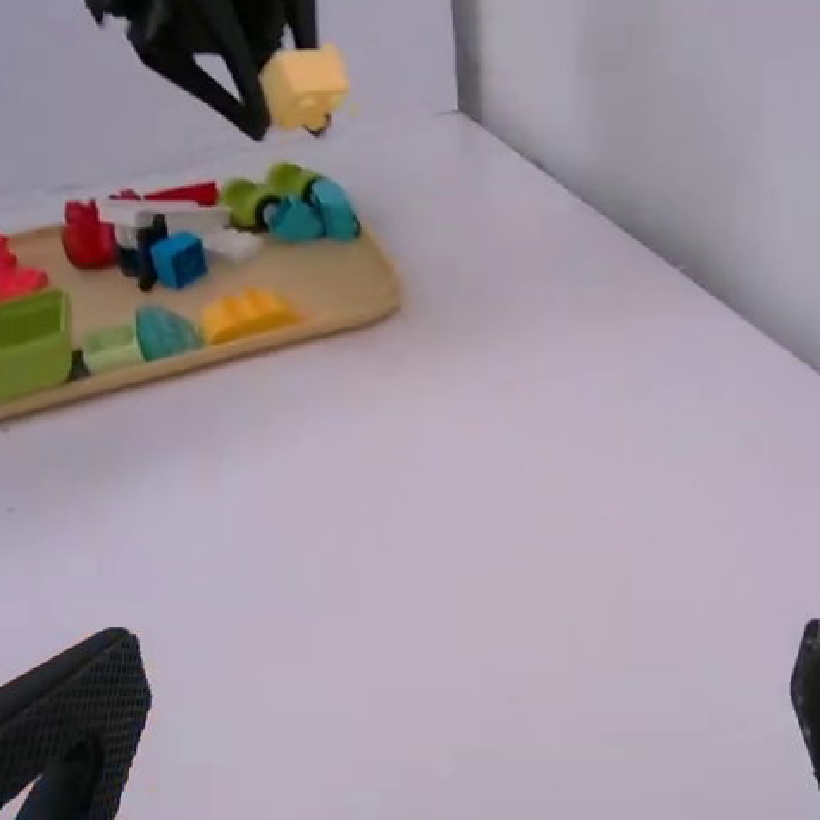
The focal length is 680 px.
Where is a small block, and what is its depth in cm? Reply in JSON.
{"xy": [112, 347], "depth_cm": 41.2}
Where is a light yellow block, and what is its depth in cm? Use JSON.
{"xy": [305, 83], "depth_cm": 29.9}
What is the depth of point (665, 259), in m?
0.546
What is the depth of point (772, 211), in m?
0.429
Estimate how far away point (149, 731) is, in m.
0.256
